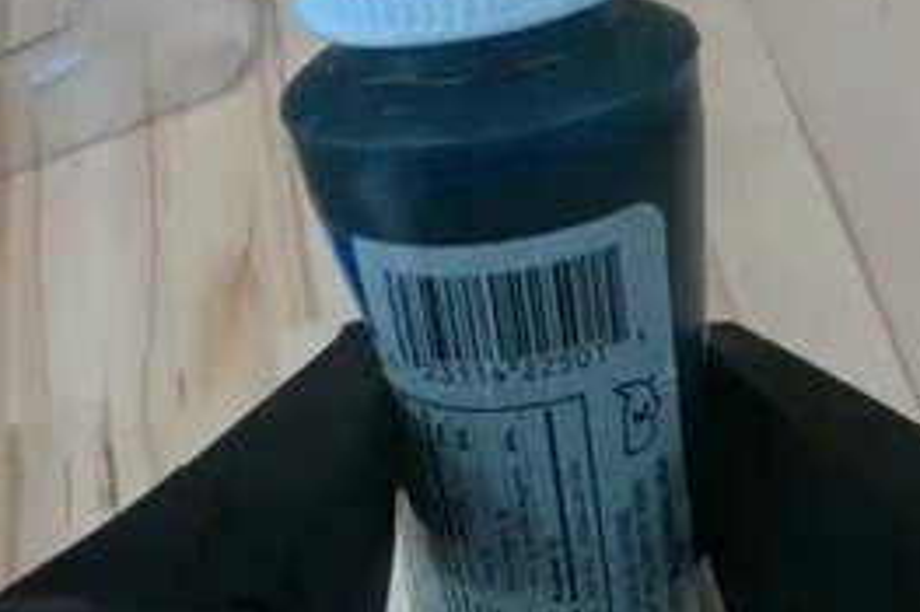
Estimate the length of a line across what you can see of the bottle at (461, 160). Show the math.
Actual size ≈ 3.0 cm
Opposite edges: (303, 173), (701, 142)
Apparent size = √((701 - 303)² + (173 - 142)²) = 399 px
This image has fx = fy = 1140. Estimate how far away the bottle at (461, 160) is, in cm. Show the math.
Distance from the camera = focal length × actual size / apparent size = 1140 × 3.0 / 399 = 8.6 cm
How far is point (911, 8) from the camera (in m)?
0.427
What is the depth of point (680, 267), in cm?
8.8
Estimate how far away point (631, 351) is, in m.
0.086
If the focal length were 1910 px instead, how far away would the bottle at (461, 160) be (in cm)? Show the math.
Distance from the camera = focal length × actual size / apparent size = 1910 × 3.0 / 399 = 14.4 cm
